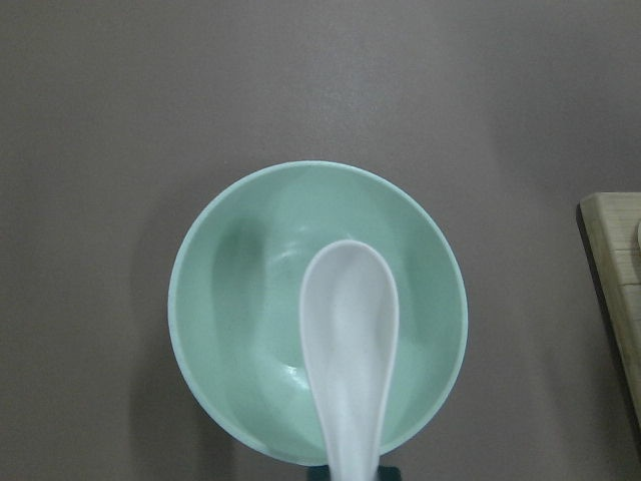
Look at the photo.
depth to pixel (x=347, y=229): 10 in.
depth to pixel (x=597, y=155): 13 in.
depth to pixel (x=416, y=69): 13 in.
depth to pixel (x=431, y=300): 9 in.
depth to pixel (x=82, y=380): 9 in.
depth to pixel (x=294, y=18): 12 in.
